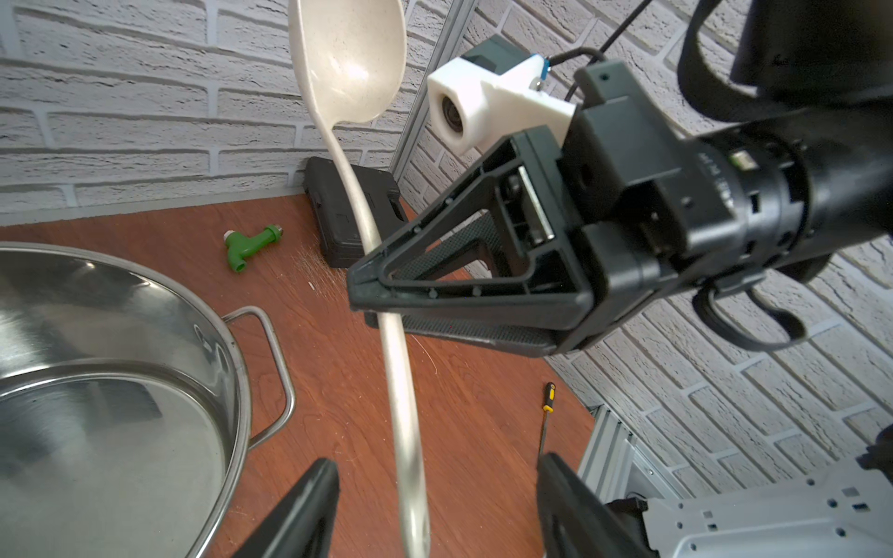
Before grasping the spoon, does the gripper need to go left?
Yes.
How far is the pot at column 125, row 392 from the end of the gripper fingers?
38.5 cm.
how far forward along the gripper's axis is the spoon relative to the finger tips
15.5 cm.
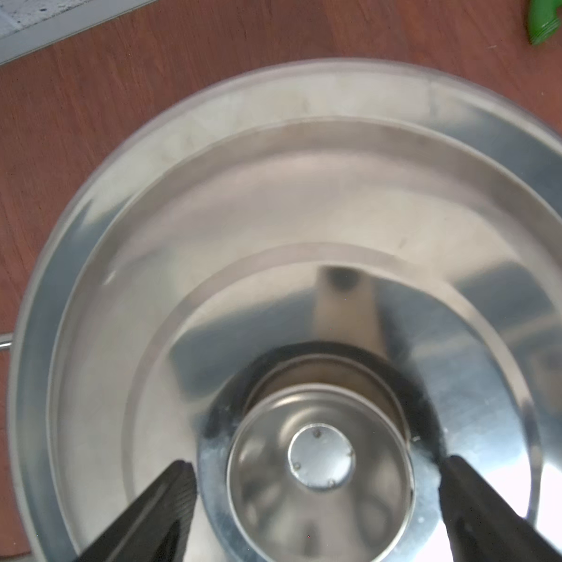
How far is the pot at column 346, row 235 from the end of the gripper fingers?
7.0 cm.
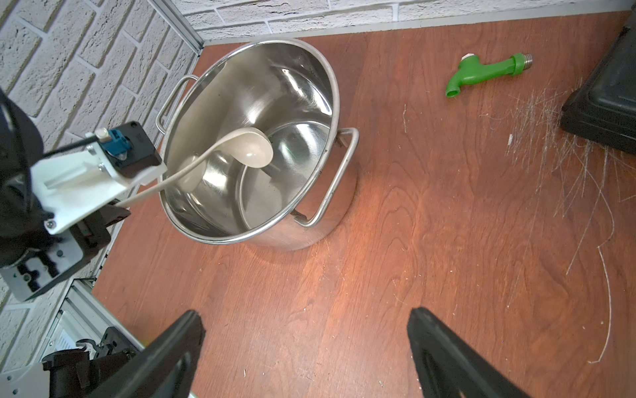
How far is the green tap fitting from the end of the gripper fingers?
42.4 cm.
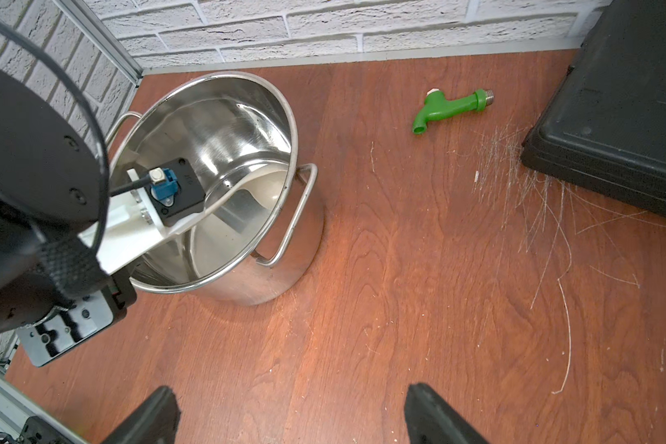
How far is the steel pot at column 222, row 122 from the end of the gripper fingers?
42.2 cm.
